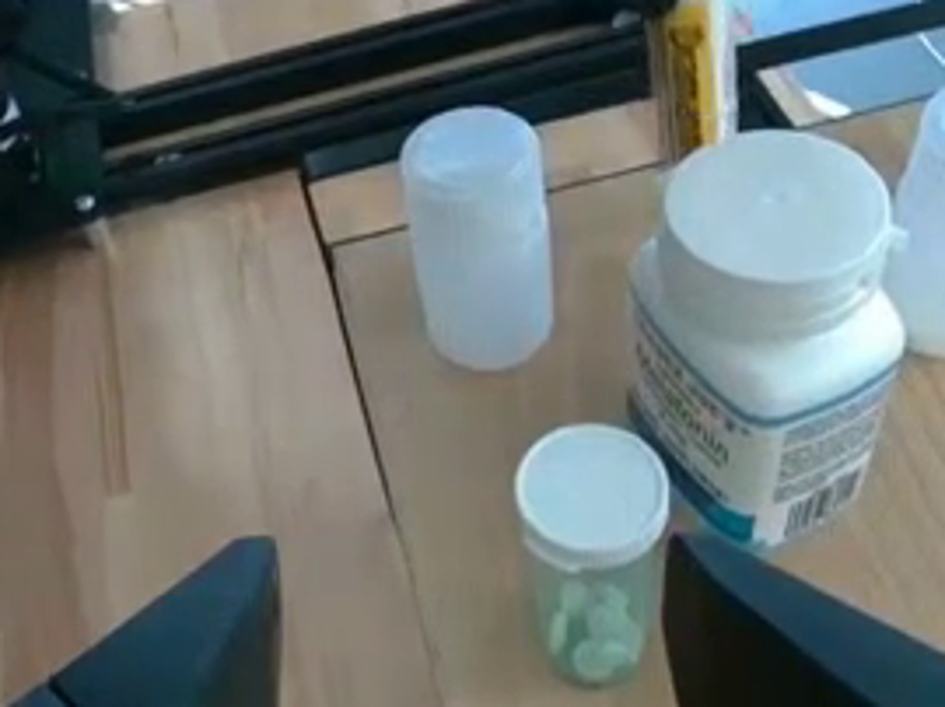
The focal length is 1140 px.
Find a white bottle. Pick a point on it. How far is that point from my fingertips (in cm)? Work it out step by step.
Where the fingertips would meet: at (491, 579), depth: about 10.9 cm
White bottle: at (768, 334), depth: about 20.2 cm
Forward = object depth - fingertip depth = 20.2 - 10.9 = 9.3 cm
Right of the fingertips: about 5.8 cm
Down from the fingertips: about -2.8 cm
Total distance = sqrt(forward^2 + right^2 + down^2) = sqrt(9.3^2 + 5.8^2 + (-2.8)^2) = 11.3 cm
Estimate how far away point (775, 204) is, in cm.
20.1
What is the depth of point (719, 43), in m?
0.243
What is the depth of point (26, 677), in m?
0.424
